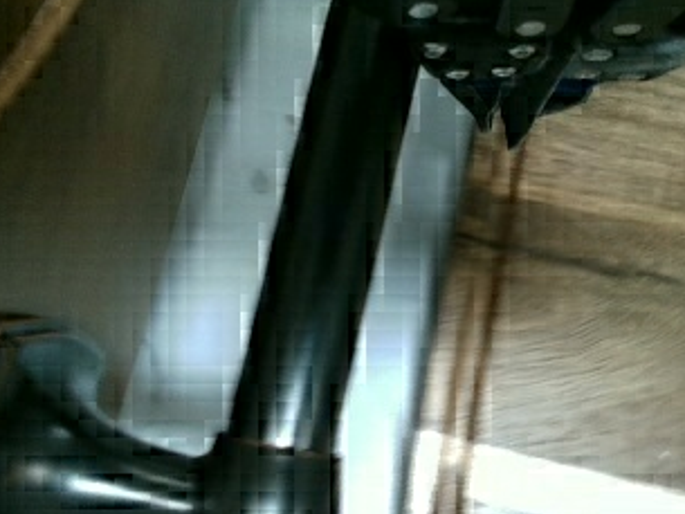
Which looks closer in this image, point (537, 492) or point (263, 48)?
point (537, 492)

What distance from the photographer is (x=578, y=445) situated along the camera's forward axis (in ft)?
0.640

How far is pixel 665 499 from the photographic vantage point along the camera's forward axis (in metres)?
0.192

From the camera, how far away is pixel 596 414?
0.196m

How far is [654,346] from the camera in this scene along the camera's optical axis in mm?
199

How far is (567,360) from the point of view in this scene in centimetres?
19.9

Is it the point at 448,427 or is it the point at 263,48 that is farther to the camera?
the point at 263,48

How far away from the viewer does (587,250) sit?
0.204 meters

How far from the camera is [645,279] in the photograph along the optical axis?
20.2cm

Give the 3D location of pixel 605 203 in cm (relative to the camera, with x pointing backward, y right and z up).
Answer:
(-20.7, 7.9, 1.6)

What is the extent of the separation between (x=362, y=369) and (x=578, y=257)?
0.072 meters

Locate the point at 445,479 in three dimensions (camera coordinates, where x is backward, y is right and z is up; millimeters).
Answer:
(-195, 29, -63)

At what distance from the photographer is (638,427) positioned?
0.195m

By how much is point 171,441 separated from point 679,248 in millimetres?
159

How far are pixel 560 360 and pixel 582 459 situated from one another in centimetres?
2.8

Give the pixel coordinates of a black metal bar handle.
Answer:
(315, 268)

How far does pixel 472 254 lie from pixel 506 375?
37 mm
